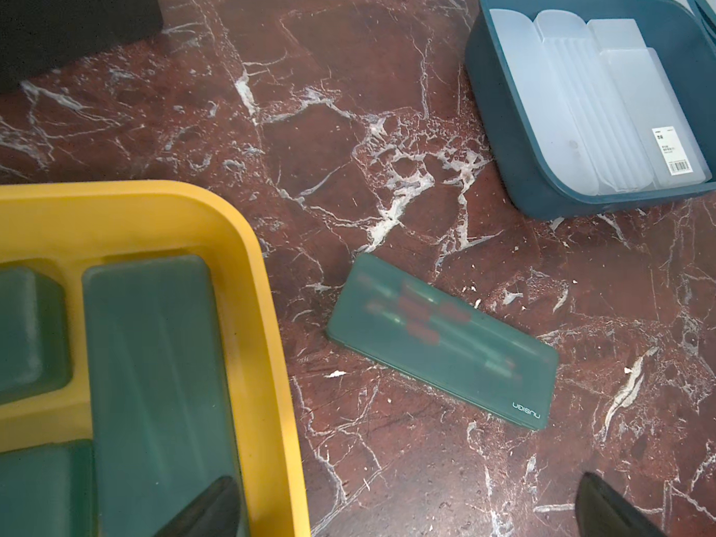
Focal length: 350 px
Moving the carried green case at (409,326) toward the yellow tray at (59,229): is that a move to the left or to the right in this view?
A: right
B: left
B: left

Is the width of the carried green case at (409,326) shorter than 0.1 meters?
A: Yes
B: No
A: Yes

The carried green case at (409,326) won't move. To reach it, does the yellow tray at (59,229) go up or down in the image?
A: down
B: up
A: down

